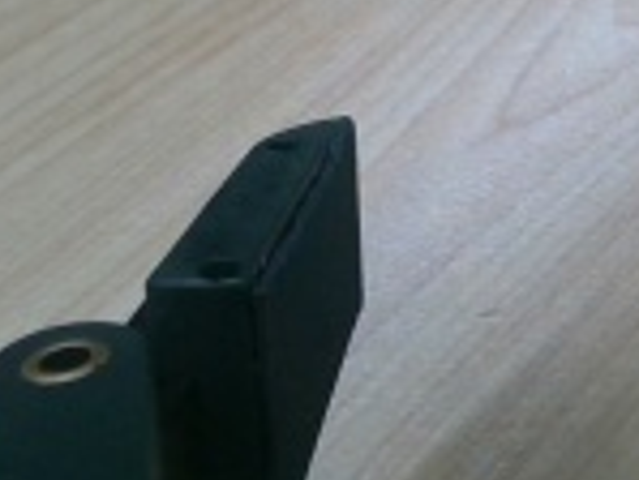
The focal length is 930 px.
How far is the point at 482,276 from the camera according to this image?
0.14 m

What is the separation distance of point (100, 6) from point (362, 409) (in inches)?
3.57

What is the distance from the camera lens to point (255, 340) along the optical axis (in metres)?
0.07

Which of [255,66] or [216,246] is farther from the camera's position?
[255,66]

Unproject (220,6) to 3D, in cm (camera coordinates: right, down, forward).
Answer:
(-1.7, -4.2, 17.1)

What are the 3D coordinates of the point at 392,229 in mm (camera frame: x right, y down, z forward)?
(11, -2, 143)

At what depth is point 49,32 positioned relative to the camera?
0.17 meters

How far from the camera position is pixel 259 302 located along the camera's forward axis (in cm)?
7.2

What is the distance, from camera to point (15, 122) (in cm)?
16.4

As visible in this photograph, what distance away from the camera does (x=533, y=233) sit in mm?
139

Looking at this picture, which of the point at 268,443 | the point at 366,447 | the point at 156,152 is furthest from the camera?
the point at 156,152

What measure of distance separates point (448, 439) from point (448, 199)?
0.04 meters

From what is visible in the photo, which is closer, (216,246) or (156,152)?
(216,246)

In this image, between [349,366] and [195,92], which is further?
[195,92]

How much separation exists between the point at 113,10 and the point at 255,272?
11.5 cm

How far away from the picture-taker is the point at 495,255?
5.44 inches

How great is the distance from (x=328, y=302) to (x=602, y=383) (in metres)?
0.06

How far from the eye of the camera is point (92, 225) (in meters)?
0.15

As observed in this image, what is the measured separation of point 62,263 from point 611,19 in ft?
0.32

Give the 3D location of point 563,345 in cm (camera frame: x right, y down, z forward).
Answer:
(3.5, 1.5, 13.0)

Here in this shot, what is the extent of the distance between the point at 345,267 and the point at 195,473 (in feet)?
0.08

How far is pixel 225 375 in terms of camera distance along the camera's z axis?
0.07 meters

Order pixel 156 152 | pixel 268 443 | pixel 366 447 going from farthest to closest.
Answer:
pixel 156 152 > pixel 366 447 > pixel 268 443
